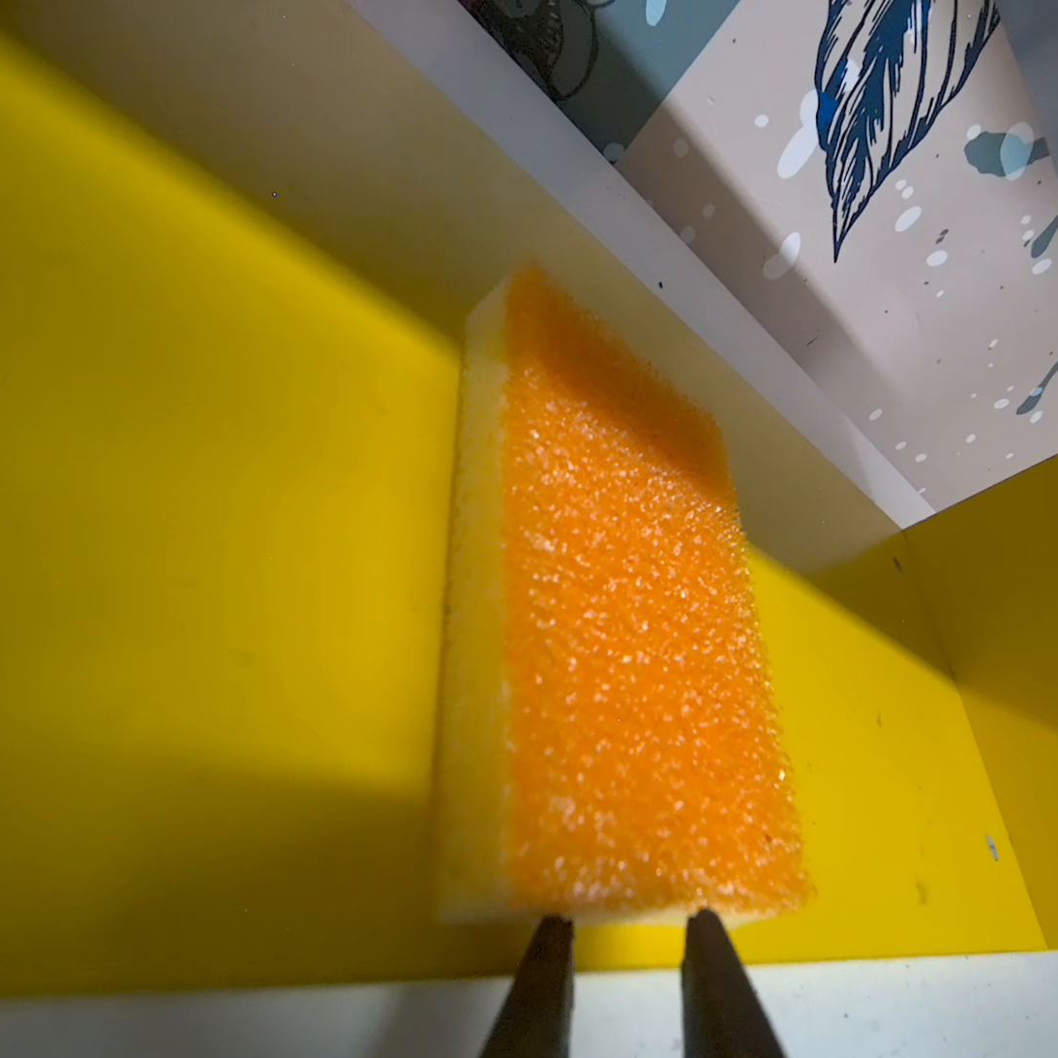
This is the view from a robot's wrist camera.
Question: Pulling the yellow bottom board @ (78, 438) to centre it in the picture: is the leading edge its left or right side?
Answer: Right.

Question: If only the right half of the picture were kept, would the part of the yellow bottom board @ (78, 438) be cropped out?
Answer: Yes.

